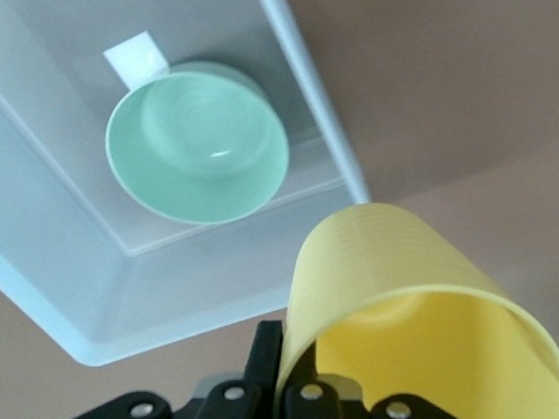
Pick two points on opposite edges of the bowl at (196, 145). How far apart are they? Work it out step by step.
True size: about 11.7 cm
Opposite edges: (160, 76), (235, 220)
Size in the image = sqrt((235 - 160)^2 + (220 - 76)^2) = 162 px
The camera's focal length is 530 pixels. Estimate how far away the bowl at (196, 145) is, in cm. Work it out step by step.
Depth = focal length * true size / size in the image = 530 * 11.7 / 162 = 38.3 cm
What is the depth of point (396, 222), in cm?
18.3
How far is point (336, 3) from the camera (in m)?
0.345
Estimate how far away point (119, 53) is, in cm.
35.8
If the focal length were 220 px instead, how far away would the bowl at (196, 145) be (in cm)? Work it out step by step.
Depth = focal length * true size / size in the image = 220 * 11.7 / 162 = 15.9 cm
